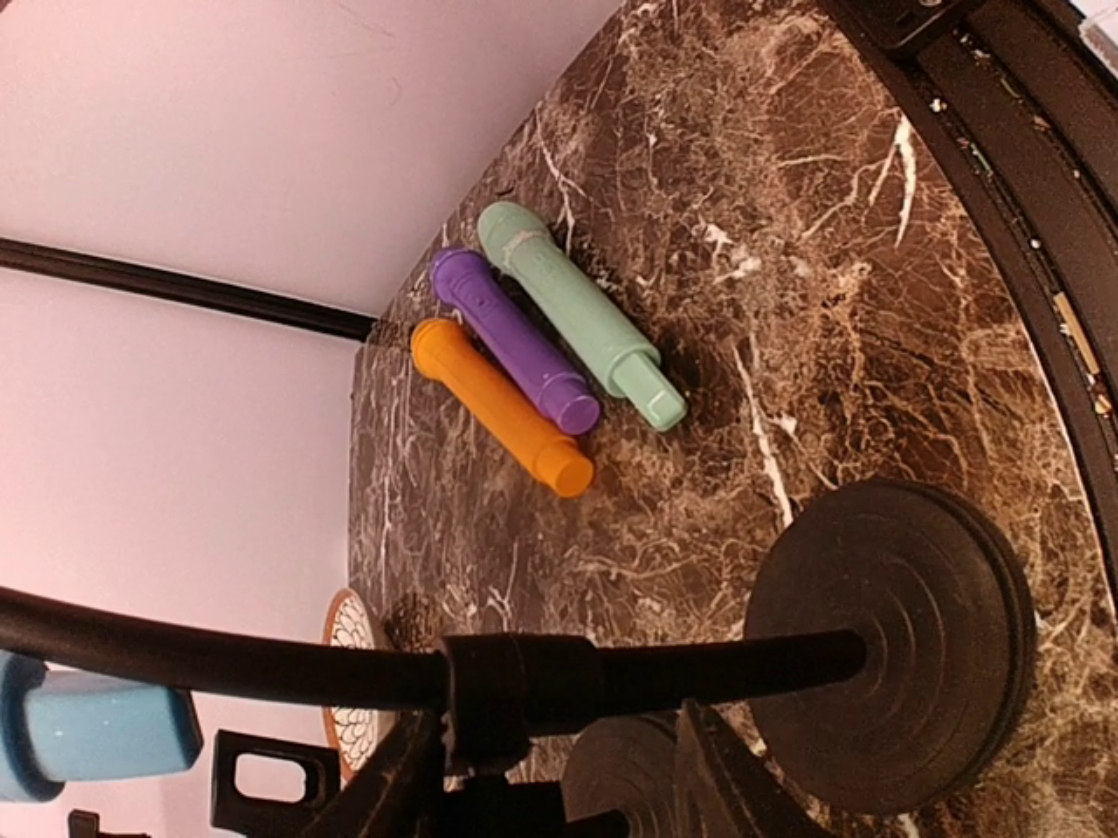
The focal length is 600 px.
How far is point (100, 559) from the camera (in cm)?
54.9
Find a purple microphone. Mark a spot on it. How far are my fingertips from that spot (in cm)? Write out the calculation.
Where the fingertips would meet: pixel (558, 738), depth ≈ 9.2 cm
Purple microphone: pixel (463, 283), depth ≈ 43.1 cm
Ahead = object depth − fingertip depth = 43.1 − 9.2 = 33.9 cm
Right of the fingertips ≈ -6.1 cm
Down from the fingertips ≈ -15.5 cm
Straight-line distance = √(ahead² + right² + down²) = √(33.9² + (-6.1)² + (-15.5)²) = 37.8 cm
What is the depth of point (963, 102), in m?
0.167
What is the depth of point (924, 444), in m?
0.176
